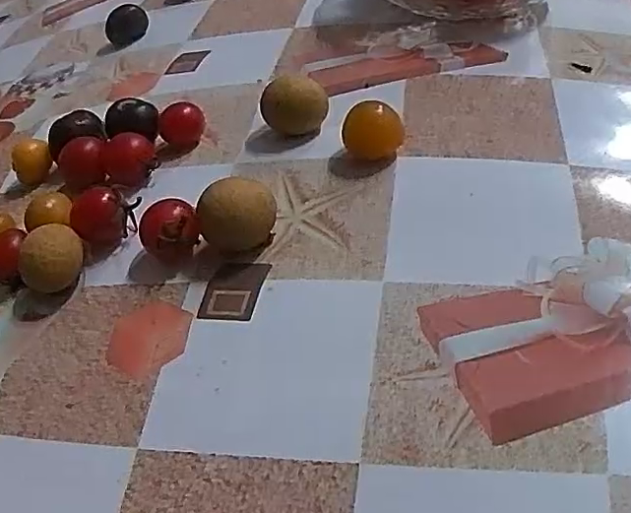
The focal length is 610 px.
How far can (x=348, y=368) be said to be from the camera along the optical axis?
0.172m

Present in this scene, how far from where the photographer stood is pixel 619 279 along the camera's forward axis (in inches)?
7.01

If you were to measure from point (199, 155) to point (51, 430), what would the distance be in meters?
0.131

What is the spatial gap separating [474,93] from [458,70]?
0.069ft

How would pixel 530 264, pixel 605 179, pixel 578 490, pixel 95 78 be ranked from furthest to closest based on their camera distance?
pixel 95 78
pixel 605 179
pixel 530 264
pixel 578 490

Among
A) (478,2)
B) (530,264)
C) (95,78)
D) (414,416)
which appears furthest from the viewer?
(95,78)

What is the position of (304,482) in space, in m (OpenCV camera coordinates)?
(-0.003, 0.059, 0.150)

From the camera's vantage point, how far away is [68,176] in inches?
9.81

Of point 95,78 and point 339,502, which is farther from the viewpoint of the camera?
point 95,78

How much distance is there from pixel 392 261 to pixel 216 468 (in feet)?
0.285

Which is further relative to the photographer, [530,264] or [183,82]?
[183,82]

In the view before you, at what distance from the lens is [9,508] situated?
158 millimetres

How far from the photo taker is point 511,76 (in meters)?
0.264

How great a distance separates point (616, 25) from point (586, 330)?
0.222 meters

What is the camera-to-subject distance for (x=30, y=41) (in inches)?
16.54

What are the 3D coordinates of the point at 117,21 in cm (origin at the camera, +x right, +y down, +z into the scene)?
(-12.5, -15.5, 35.3)

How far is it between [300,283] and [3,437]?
0.113 meters

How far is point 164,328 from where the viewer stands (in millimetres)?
195

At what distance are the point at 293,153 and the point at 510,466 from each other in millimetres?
152

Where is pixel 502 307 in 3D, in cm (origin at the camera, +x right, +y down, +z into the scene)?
(5.7, 1.5, 17.8)

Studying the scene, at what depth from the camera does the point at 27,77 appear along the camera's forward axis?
0.370m

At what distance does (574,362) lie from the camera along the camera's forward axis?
16.0 cm

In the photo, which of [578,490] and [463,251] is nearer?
[578,490]
